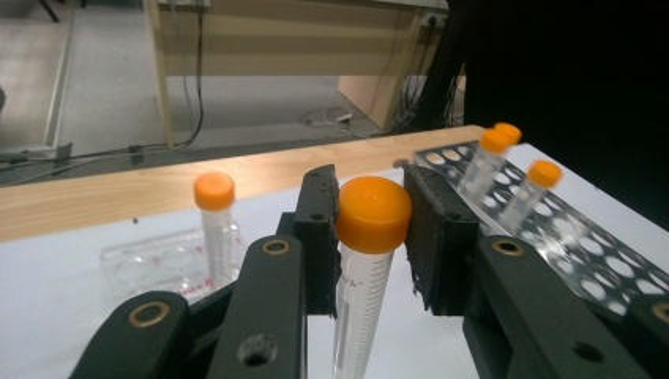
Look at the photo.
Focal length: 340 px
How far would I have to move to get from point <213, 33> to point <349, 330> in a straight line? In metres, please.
~1.42 metres
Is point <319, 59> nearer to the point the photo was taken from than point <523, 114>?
no
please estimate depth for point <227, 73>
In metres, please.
~1.41 metres
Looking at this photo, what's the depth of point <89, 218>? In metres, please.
~0.32 metres
